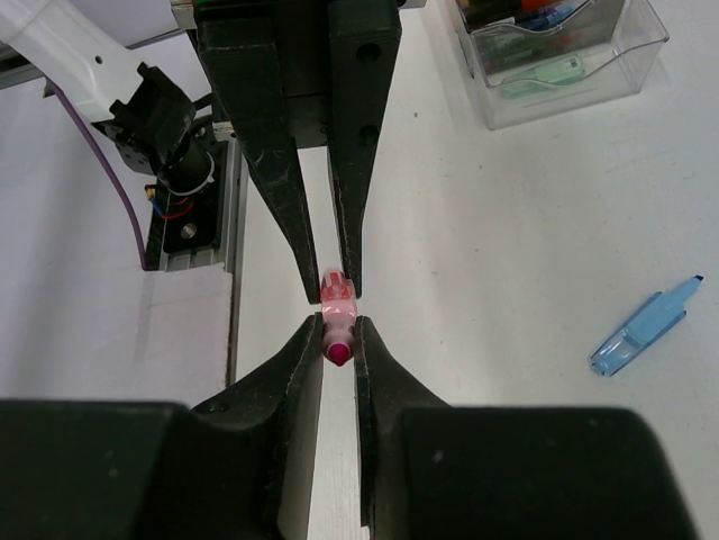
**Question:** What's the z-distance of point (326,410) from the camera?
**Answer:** Approximately 39.4 cm.

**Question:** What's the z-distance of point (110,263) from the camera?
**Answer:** Approximately 53.6 cm.

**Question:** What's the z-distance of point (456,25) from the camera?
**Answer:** Approximately 51.9 cm.

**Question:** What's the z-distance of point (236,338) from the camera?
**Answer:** Approximately 45.1 cm.

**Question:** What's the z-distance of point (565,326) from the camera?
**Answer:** Approximately 37.1 cm.

